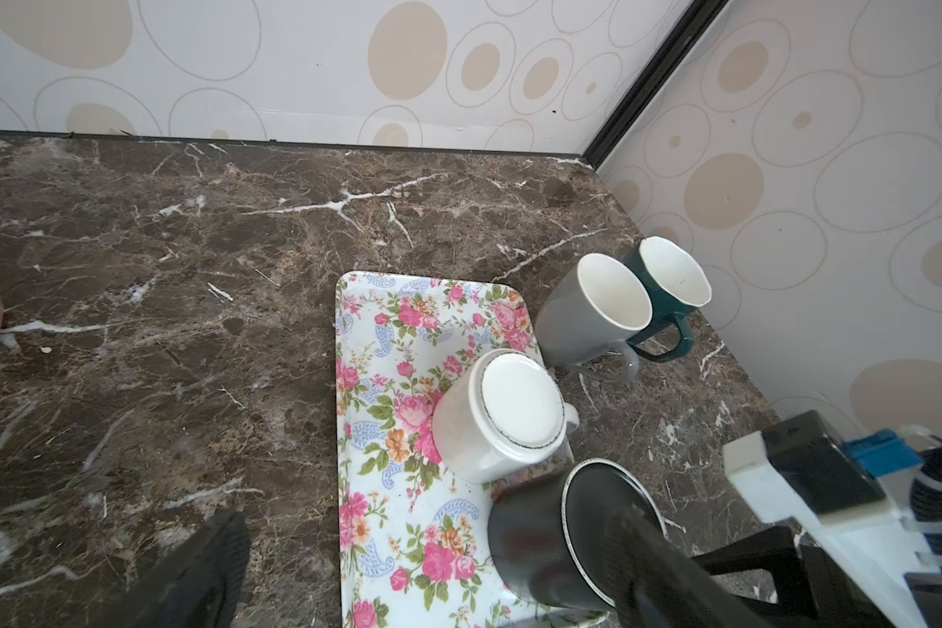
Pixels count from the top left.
How far would the fingers have to move in a straight line to touch the flowered tray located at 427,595? Measure in cm.
Answer:
21.1cm
Give me the side offset to the cup located at 503,416, measured from the fingertips. Measure in cm.
Answer:
5.7cm right
distance gripper fingertips→the black mug located at 546,520? Measure in cm.
Answer:
17.5cm
Advance the TCP 28cm along its approach direction: would it remain short of the cup located at 503,416? True or false?
Answer:
false
